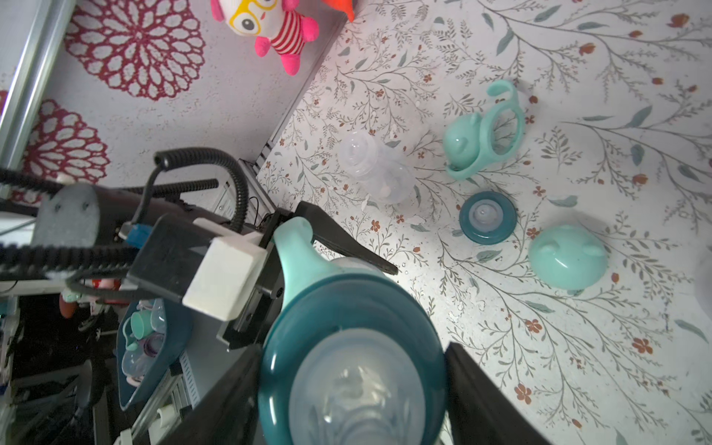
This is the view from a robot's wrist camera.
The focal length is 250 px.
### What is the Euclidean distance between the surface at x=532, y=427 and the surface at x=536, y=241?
About 277 mm

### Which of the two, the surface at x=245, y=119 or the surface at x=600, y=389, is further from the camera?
The surface at x=245, y=119

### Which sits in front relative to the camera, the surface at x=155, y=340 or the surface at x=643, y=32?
The surface at x=643, y=32

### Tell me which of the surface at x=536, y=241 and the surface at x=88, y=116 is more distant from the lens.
The surface at x=88, y=116

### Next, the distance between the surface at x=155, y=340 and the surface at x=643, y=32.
About 1108 mm

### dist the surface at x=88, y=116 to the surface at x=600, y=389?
About 853 mm

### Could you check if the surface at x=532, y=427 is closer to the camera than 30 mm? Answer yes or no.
No

